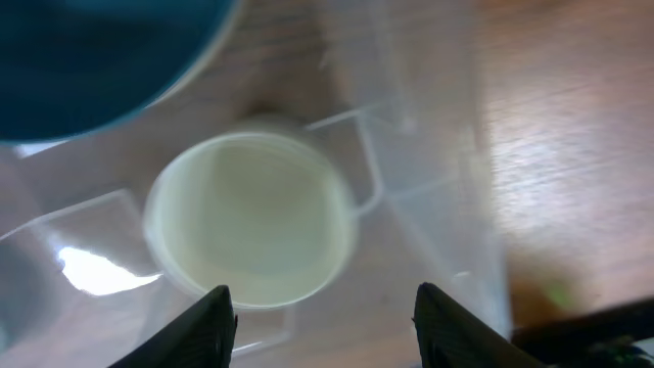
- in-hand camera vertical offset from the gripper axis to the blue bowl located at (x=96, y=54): 58mm up.
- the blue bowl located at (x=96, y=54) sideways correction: 117mm to the left.
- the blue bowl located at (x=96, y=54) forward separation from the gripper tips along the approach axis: 108mm.
